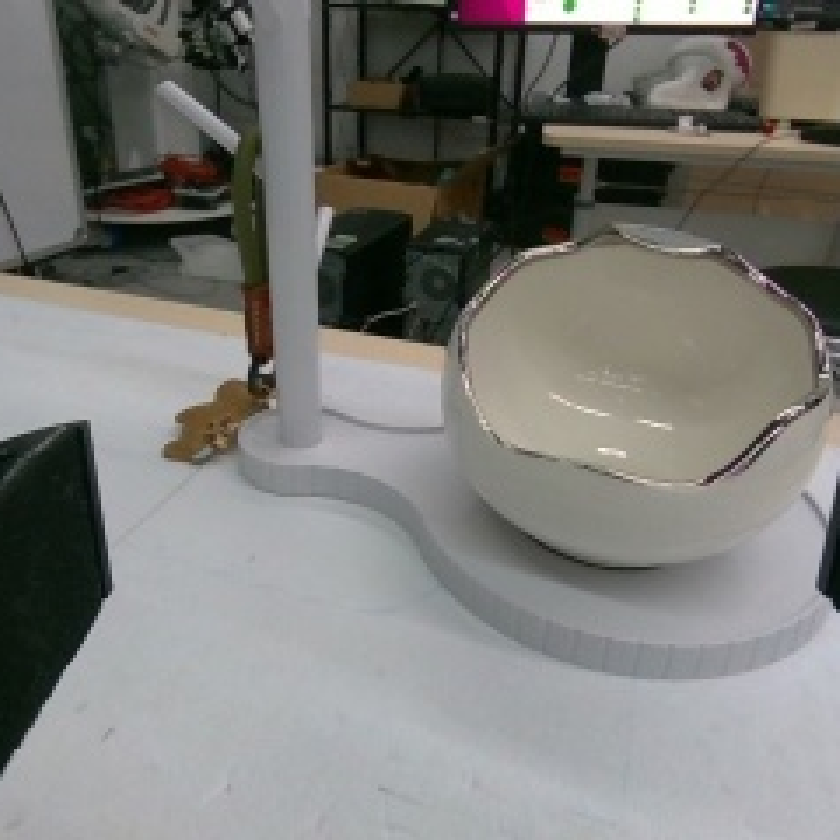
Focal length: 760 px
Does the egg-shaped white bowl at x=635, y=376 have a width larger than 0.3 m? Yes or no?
No.
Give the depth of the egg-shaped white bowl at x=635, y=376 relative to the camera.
Approximately 319 mm.
